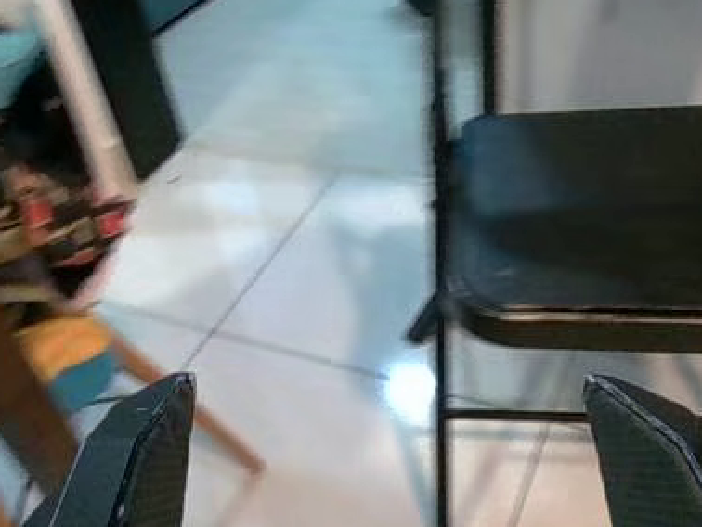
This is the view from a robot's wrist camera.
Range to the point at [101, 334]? 29.0in
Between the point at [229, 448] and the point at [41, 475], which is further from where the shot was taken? the point at [229, 448]
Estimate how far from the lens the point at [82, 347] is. 27.7in
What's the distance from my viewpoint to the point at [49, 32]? 26.7in
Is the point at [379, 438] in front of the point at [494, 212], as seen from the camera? no
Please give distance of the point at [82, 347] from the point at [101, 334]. 1.3in
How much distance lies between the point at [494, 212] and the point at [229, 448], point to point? 18.9in
